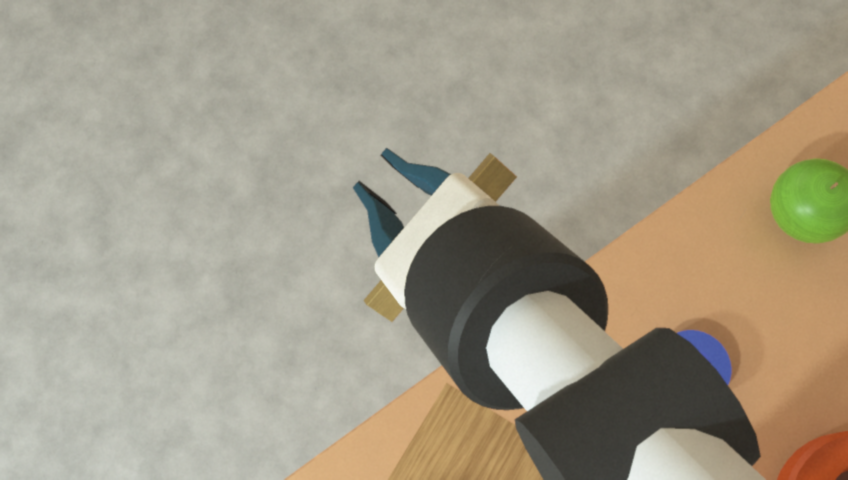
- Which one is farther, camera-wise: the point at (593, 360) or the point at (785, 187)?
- the point at (785, 187)
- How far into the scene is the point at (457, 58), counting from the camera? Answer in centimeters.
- approx. 183.2 centimetres
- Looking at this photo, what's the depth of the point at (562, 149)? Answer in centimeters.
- approx. 177.1 centimetres
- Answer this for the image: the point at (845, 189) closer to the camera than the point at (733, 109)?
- yes
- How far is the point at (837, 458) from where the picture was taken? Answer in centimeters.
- approx. 73.6 centimetres
